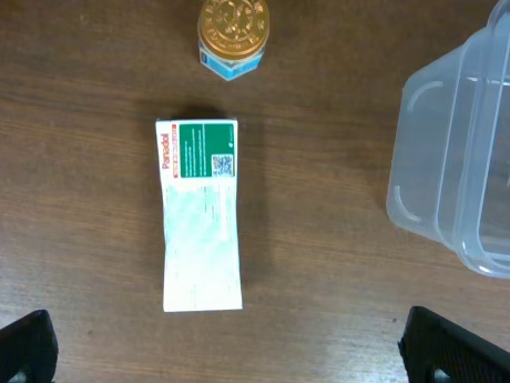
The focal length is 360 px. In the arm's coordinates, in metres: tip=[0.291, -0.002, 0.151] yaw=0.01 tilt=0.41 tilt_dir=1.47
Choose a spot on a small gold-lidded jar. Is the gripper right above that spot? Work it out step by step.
Small gold-lidded jar: pixel (233, 26)
Going straight down, the gripper lands at: (221, 244)
Gap right in the picture ≈ 0.005 m
Gap up in the picture ≈ 0.125 m
Picture right, in the arm's axes = (cos(yaw), sin(yaw)) = (cos(0.01), sin(0.01)) = (1.000, 0.010)
Picture up, in the arm's axes = (-sin(yaw), cos(yaw)) = (-0.010, 1.000)
Move = gap right × picture right + gap up × picture up = 0.005 × (1.000, 0.010) + 0.125 × (-0.010, 1.000) = (0.004, 0.125) m
New position = tip + move = (0.291, -0.002) + (0.004, 0.125) = (0.295, 0.123) m
Length of the move = √(0.004² + 0.125²) = 0.125 m
Lined up (within 0.02 m)? 0.125 ≥ 0.02, so no
